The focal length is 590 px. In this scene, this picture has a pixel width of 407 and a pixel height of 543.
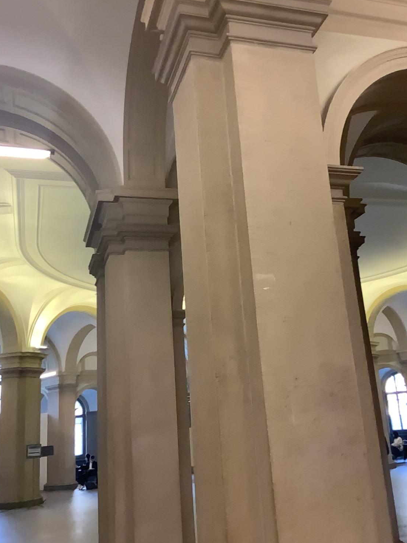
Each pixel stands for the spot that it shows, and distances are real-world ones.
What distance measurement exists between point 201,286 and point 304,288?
24.9 inches

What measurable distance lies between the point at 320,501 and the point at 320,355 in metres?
0.71

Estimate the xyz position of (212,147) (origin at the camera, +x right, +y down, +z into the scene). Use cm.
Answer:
(6, -74, 347)

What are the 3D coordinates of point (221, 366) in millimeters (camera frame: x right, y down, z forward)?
(93, 498, 3107)

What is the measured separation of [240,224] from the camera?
3227 mm

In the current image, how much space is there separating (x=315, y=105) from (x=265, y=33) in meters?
0.53

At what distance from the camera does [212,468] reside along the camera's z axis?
297 cm

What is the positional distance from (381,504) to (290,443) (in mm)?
563

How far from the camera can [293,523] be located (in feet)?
9.13

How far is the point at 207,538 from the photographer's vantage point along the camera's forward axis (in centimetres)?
292

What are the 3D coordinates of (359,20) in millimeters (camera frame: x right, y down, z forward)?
(1088, -1754, 4021)

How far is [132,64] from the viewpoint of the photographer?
4.49 meters

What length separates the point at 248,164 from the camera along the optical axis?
327 centimetres

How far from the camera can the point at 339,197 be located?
11.4 ft

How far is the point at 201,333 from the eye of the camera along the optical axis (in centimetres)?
338

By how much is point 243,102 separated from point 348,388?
1697 millimetres

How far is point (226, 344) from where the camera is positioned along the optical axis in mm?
3116

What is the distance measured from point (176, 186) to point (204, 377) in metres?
1.21
